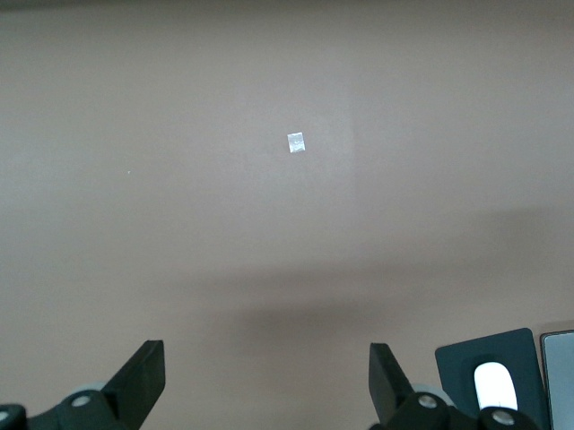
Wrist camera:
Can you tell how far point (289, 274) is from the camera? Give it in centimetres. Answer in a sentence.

The distance from the camera to point (289, 274) comes out to 57.1 cm.

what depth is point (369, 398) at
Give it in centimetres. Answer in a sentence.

Point (369, 398) appears at a camera distance of 57.9 cm.

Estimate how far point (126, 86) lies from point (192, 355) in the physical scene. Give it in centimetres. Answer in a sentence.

The actual distance between point (192, 355) and point (126, 86) is close to 45.8 cm.

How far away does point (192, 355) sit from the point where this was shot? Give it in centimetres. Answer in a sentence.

Point (192, 355) has a depth from the camera of 58.5 cm.

